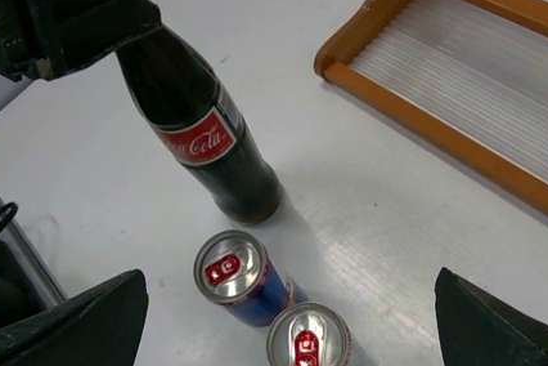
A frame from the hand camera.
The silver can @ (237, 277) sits 334 millimetres from the camera.
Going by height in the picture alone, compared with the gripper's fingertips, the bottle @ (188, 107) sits higher.
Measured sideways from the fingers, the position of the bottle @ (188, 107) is 79 millimetres to the left.
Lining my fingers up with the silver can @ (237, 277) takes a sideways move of 41 millimetres to the left.
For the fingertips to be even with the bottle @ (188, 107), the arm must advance 204 millimetres.
